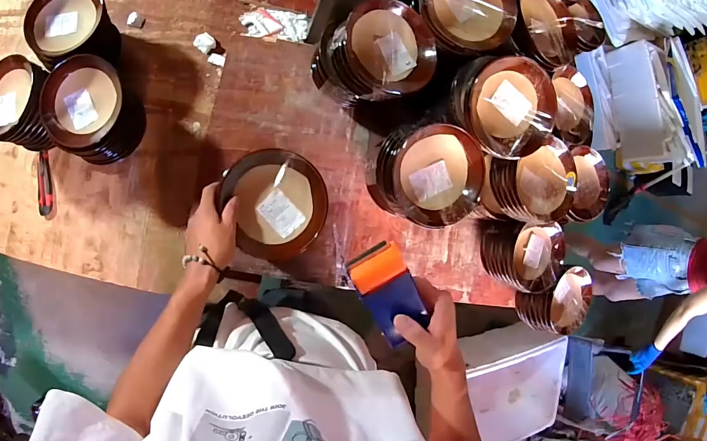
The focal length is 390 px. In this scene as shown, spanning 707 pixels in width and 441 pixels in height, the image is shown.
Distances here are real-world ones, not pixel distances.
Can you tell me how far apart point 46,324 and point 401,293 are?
1646 millimetres

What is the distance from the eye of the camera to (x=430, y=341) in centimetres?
43.5

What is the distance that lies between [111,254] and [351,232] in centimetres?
52.7

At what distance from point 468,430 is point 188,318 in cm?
40.9

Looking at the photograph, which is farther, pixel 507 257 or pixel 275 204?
pixel 507 257

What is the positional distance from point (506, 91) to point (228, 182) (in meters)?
0.471

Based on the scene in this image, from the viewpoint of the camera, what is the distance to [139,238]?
0.745 m

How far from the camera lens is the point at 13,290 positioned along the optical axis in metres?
1.196

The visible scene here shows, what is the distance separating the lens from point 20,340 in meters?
1.202

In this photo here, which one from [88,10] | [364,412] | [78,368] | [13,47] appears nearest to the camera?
[364,412]

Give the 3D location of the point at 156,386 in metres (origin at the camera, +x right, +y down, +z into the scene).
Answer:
(-0.240, 0.212, 0.411)

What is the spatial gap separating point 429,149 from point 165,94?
568mm

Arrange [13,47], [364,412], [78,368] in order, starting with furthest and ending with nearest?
1. [78,368]
2. [13,47]
3. [364,412]

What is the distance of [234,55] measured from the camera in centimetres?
74.1

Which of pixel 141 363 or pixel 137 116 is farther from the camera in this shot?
pixel 137 116

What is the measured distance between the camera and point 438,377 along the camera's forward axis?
1.488 feet

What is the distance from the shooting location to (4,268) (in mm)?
1198

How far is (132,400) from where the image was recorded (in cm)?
38.5

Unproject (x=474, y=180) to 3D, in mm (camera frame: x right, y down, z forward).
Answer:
(201, -64, 618)

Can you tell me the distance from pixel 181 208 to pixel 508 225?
68.6cm

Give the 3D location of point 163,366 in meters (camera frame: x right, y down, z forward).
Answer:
(-0.234, 0.189, 0.427)

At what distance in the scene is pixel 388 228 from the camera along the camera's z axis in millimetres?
854
